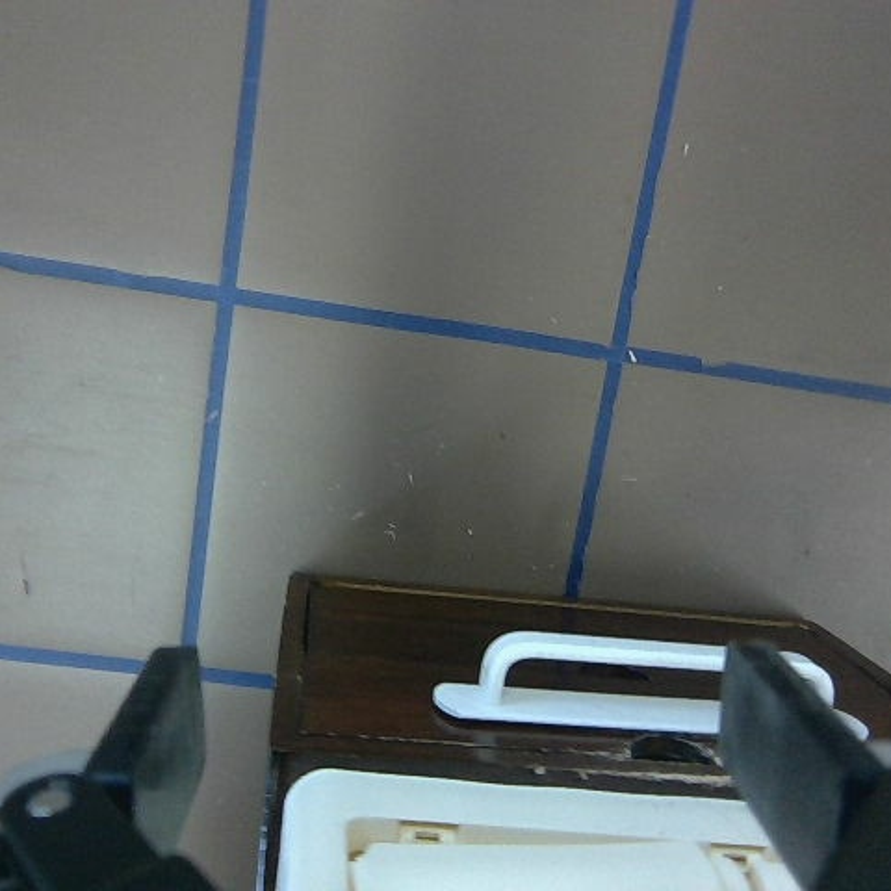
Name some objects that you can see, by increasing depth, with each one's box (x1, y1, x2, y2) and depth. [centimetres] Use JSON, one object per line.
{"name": "white plastic container", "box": [277, 770, 798, 891], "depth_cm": 31.0}
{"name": "white plastic handle", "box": [434, 631, 835, 735], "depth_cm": 38.5}

